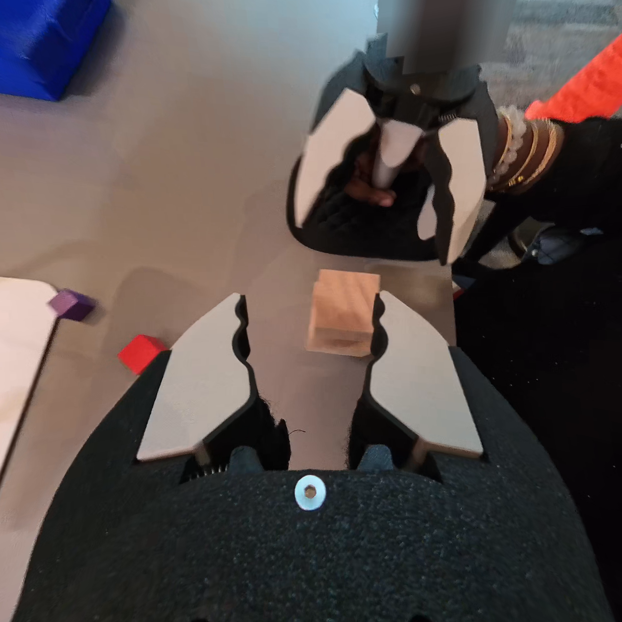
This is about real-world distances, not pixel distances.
A straight line from the point at (234, 270) to the point at (115, 334) would be 127 mm long.
The z-distance from the camera to the point at (331, 308) is 162 mm.
The point at (591, 380) lies at roughly 211 mm from the camera.
The camera sees the point at (589, 459) at a depth of 201 mm.
The point at (581, 15) has a depth from the camera of 1341 mm.
The depth at the point at (234, 270) is 264 mm.
